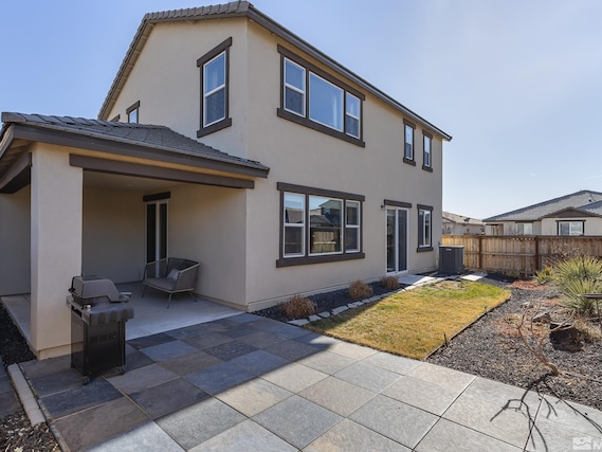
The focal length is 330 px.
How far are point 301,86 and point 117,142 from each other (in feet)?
17.0

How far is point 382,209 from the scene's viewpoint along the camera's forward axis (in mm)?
11759

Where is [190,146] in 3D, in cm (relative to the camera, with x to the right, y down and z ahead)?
(-239, -172, 696)

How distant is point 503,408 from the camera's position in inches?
136

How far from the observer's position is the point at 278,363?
4.50 metres

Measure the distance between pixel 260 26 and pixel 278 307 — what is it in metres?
6.46

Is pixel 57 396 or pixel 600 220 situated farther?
pixel 600 220

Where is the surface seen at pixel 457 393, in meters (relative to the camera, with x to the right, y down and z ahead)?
(1.76, 1.89, 3.76)

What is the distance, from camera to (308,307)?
708 cm

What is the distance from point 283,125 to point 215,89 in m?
1.95

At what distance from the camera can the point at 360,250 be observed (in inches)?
416

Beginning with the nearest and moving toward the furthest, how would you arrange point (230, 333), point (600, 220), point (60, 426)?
point (60, 426) < point (230, 333) < point (600, 220)

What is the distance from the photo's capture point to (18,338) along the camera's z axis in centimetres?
546

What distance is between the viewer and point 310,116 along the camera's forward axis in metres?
8.88

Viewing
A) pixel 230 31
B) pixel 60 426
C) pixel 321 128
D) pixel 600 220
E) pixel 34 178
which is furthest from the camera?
pixel 600 220

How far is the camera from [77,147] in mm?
4563

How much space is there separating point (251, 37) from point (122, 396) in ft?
23.7

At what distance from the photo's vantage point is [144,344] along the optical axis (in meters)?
5.14

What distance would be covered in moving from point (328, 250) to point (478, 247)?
9462 millimetres

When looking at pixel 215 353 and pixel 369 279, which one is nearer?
pixel 215 353

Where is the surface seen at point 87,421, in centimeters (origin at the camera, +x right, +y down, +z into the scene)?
(-205, 188, 304)

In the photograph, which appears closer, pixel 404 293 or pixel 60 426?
pixel 60 426

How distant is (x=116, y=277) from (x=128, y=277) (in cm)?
35
